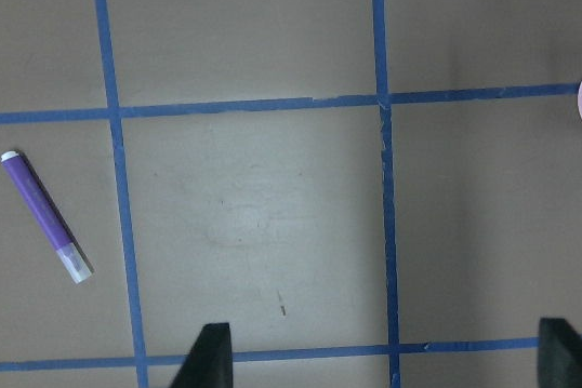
From where the picture was taken, the purple pen located at (32, 195) is about 0.447 m away.
The sideways correction needed to align the end effector with the purple pen located at (32, 195) is 0.291 m left.
